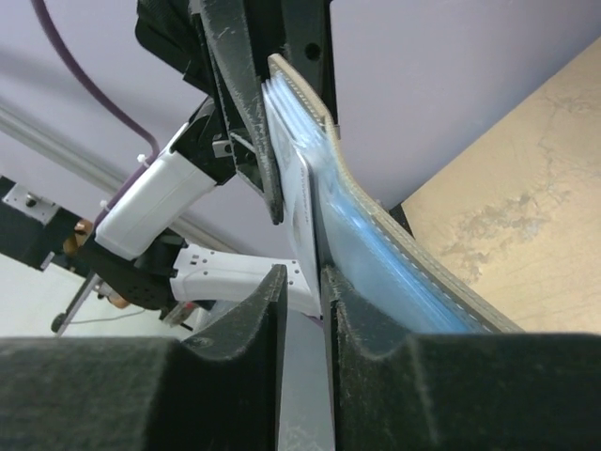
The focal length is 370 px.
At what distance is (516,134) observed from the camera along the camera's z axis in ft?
1.86

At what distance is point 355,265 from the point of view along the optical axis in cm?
12.6

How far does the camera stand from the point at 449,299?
0.317 feet

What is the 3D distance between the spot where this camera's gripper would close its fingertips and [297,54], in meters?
0.11

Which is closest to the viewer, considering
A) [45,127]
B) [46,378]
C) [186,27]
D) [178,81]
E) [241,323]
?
[46,378]

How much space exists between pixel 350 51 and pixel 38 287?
285.5 centimetres

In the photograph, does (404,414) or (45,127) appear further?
(45,127)

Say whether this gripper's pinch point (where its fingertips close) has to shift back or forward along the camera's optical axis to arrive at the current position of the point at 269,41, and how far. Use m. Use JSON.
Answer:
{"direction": "forward", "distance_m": 0.037}

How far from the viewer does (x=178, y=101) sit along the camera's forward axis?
608 millimetres

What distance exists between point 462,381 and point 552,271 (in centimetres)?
46.4

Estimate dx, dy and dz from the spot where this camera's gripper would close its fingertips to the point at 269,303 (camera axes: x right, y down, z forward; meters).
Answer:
(-0.009, 0.004, -0.049)

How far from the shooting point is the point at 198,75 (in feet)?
0.92

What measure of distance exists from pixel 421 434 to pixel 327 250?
111 millimetres

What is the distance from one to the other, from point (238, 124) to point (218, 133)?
99 millimetres

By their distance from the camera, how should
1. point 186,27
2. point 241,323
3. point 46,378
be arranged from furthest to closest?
point 186,27 → point 241,323 → point 46,378

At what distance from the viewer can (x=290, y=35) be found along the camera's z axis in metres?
0.18

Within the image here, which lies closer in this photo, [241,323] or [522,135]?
[241,323]

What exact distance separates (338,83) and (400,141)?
15.7 centimetres

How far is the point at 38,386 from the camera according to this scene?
0.03m

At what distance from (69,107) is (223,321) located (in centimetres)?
69.5

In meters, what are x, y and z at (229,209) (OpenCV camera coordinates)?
(-0.159, -0.042, 0.761)

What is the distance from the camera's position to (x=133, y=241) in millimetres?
411

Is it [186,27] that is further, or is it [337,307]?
[186,27]

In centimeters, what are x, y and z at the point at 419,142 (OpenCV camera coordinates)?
(20.4, -16.0, 66.8)

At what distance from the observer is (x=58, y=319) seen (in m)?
1.11

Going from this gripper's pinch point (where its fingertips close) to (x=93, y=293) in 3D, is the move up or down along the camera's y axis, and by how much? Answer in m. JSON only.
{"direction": "down", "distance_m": 0.189}

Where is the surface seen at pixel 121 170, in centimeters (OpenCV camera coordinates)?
(-35.3, -11.4, 69.9)
